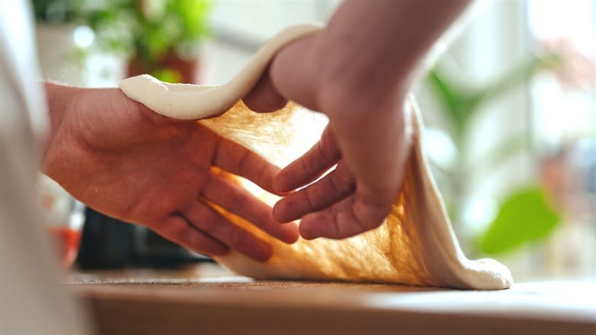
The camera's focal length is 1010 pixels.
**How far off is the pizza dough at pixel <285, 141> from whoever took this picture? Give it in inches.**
About 28.5 inches

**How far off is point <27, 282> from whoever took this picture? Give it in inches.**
About 19.3 inches

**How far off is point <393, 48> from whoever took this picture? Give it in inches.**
About 22.2 inches

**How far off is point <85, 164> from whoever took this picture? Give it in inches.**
About 29.9 inches

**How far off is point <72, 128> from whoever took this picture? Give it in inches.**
About 29.7 inches

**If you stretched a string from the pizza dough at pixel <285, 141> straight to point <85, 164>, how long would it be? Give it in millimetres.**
About 155 millimetres

